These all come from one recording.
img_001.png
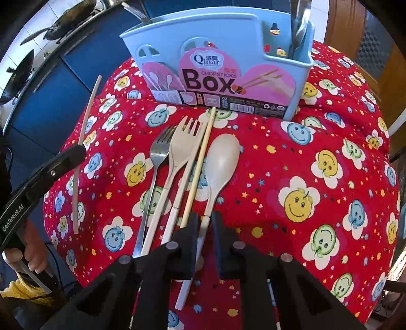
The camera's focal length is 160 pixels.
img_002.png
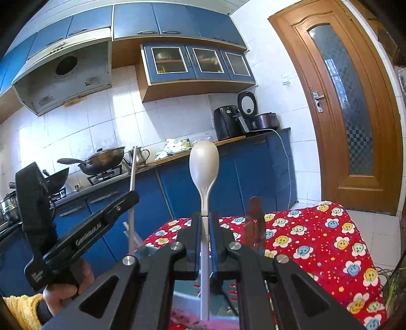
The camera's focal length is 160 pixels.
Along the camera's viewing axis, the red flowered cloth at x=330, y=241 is 21cm out.
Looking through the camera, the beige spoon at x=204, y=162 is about 13cm away.
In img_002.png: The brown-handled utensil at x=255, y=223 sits 13cm from the camera.
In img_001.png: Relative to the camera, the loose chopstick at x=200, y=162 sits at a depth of 14cm.
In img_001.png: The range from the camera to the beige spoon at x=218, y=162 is 13cm.
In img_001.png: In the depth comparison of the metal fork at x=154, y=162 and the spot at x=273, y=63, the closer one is the spot at x=273, y=63.
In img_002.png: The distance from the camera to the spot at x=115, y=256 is 62cm.
